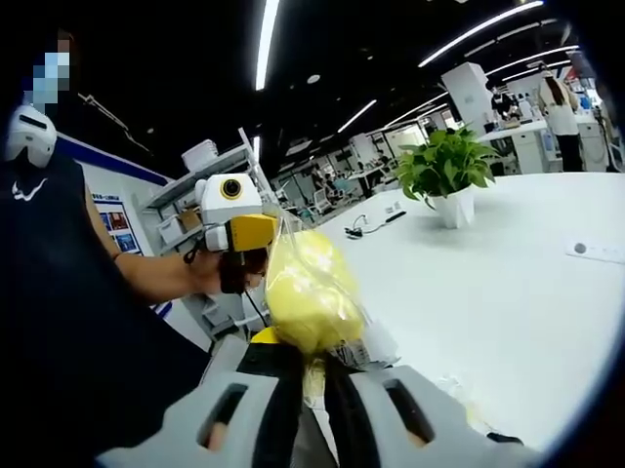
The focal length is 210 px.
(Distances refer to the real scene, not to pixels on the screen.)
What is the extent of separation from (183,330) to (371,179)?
5.440m

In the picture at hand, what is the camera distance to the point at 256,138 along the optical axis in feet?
13.660

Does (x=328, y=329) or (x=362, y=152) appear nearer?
(x=328, y=329)

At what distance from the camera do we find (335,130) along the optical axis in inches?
213.93

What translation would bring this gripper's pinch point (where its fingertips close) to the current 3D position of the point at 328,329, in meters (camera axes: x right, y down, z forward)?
(-0.006, -0.016, -0.053)

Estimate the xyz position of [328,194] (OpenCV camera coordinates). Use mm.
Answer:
(403, -1004, 5696)

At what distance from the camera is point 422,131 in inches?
191.53

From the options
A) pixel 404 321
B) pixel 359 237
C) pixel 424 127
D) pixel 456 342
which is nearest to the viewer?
pixel 456 342

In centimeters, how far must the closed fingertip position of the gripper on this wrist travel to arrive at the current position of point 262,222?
7.5

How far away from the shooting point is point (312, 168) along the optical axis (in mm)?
5772

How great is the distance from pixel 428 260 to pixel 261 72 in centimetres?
277.0

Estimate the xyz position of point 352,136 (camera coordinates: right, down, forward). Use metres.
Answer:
(1.124, -2.808, 5.596)

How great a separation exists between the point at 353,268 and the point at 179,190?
2.269 m

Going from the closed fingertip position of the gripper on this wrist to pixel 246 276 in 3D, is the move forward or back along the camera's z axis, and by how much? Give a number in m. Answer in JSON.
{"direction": "forward", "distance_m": 0.116}

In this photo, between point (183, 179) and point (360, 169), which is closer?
point (183, 179)

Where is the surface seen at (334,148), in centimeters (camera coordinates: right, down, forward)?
(59.8, -241.4, 572.6)

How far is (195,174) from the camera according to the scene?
185.2cm

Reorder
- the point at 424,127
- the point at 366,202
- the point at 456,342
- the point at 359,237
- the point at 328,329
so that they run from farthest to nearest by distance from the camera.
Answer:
the point at 424,127
the point at 366,202
the point at 359,237
the point at 456,342
the point at 328,329

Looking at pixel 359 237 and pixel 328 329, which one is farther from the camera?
pixel 359 237

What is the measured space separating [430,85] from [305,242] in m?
6.389

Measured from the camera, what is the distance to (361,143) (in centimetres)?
555.0

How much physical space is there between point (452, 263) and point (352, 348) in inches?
19.57

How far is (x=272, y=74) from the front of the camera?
2349mm

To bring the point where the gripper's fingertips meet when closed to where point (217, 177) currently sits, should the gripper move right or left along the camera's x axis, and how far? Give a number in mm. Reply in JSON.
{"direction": "left", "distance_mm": 128}

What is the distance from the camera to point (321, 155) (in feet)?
18.886

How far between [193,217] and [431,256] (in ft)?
7.120

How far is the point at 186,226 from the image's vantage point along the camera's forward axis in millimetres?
1945
